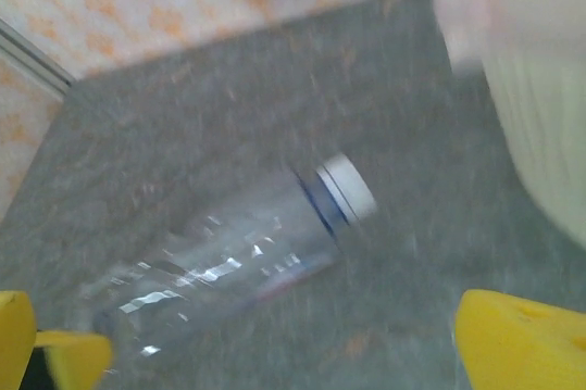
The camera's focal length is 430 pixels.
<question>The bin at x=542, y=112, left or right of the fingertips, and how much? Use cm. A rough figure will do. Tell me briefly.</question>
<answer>12 centimetres to the right or so.</answer>
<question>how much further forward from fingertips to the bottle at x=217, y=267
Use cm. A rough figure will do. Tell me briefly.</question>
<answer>About 11 centimetres.</answer>
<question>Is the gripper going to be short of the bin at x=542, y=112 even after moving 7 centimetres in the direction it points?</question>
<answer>Yes.</answer>
